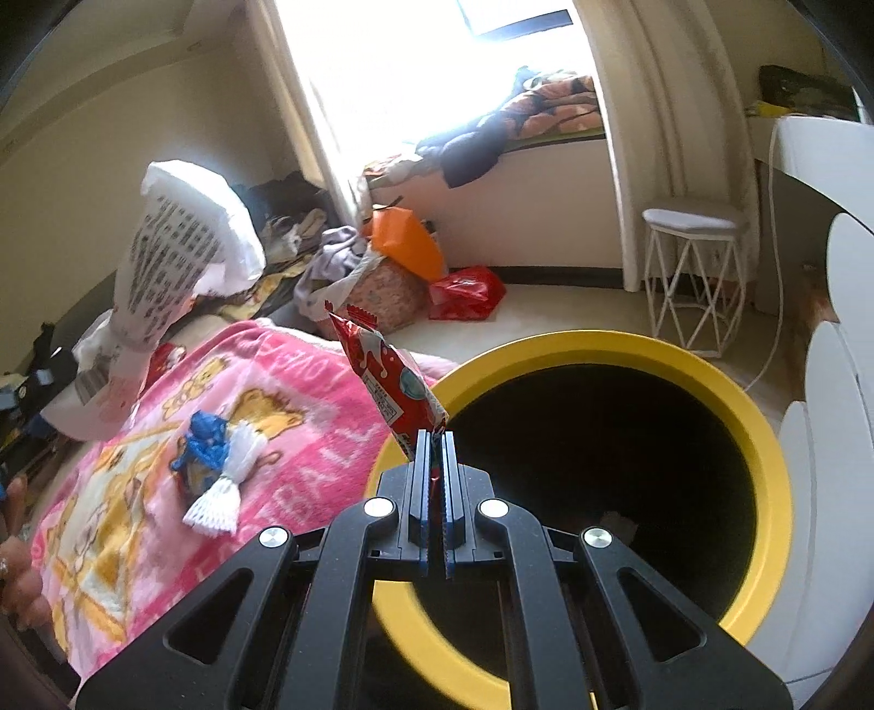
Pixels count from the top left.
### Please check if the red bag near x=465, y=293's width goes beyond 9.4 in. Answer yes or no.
Yes

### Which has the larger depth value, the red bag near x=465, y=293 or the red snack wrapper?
The red bag

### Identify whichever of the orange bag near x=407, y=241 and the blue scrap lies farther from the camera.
The orange bag

